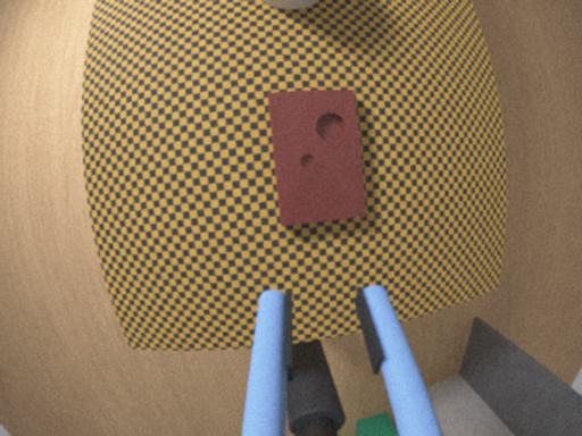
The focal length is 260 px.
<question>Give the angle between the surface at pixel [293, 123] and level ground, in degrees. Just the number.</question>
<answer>0</answer>
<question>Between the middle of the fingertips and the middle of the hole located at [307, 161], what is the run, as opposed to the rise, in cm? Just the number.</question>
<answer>7</answer>
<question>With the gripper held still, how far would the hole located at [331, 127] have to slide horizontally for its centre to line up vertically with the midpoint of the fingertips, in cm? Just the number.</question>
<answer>11</answer>
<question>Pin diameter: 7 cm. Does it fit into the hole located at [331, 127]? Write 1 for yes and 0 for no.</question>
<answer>0</answer>
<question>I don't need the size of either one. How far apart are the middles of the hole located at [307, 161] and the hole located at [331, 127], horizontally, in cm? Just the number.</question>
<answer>4</answer>
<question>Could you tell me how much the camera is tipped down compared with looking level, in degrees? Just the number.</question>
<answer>79</answer>
